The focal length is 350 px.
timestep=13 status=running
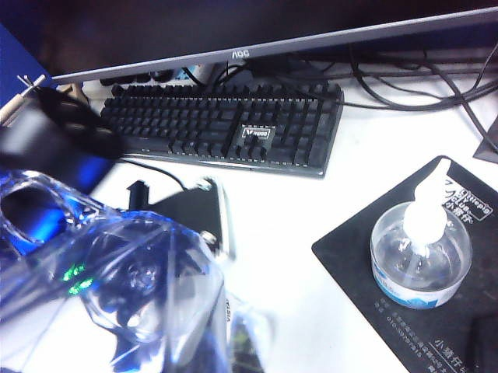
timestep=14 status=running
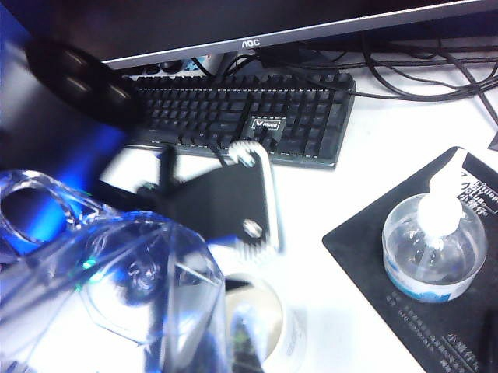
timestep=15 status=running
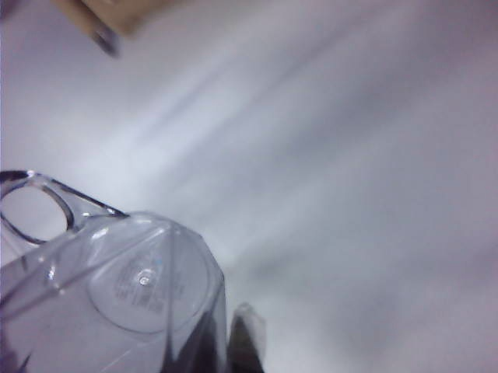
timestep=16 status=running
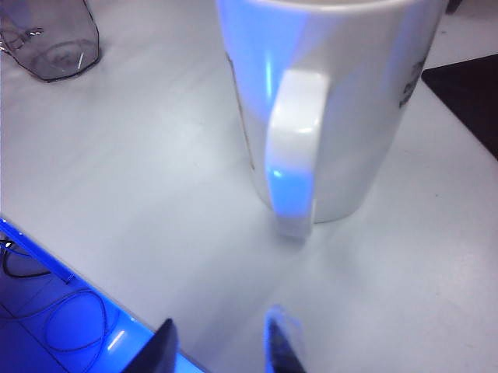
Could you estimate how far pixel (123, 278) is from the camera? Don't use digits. One hundred eighty millimetres.
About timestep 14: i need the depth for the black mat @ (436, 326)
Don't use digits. Three hundred forty-nine millimetres.
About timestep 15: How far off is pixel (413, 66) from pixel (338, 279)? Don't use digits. One hundred fourteen millimetres.
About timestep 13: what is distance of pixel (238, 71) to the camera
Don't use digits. Six hundred eighteen millimetres.
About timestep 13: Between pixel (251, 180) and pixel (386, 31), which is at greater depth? Pixel (251, 180).
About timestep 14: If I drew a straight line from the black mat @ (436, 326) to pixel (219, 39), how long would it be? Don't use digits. Four hundred eleven millimetres.
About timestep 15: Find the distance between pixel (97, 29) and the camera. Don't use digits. Two hundred twenty-two millimetres.
